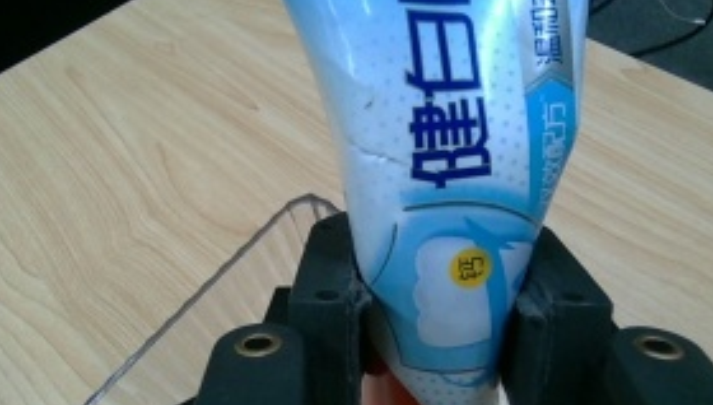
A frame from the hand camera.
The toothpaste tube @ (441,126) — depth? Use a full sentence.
From where the picture was taken, the toothpaste tube @ (441,126) is about 7.3 cm away.
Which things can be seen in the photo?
Toothpaste tube, gripper jaws, clear plastic container, table, cables
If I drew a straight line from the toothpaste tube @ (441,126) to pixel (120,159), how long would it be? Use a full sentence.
The toothpaste tube @ (441,126) and pixel (120,159) are 30.4 cm apart.
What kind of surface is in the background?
A light wood-grain tabletop
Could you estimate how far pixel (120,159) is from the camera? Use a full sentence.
The camera sees pixel (120,159) at a depth of 33.7 cm.
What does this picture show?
A black robotic gripper holds a blue and white toothpaste tube with Chinese writing above a table, with a clear plastic container behind it.
